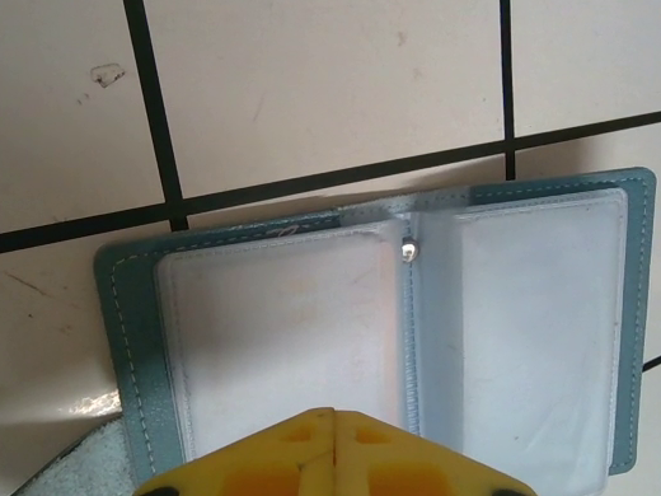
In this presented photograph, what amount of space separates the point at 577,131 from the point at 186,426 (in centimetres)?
14.7

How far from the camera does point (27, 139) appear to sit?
99mm

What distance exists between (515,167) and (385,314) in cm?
6.5

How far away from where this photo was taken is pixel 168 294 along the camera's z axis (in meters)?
0.112

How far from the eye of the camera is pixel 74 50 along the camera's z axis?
0.099 m

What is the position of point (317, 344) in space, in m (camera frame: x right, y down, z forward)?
(-0.003, 0.024, 0.124)

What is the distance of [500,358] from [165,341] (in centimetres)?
9.1

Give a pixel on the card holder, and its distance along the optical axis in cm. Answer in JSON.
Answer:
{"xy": [291, 340], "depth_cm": 12.2}

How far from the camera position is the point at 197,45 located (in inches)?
4.30

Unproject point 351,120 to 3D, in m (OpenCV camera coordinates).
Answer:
(0.005, -0.032, 0.128)

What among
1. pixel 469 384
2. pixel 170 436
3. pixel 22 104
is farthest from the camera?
pixel 469 384

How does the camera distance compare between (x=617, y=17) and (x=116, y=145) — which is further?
(x=617, y=17)

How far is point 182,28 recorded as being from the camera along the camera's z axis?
10.7cm

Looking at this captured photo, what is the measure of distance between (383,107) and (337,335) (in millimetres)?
60

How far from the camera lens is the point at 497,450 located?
14.9 cm

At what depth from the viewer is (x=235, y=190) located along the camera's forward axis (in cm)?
11.9

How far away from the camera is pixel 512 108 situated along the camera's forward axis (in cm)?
15.0

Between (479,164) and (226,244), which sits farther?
(479,164)
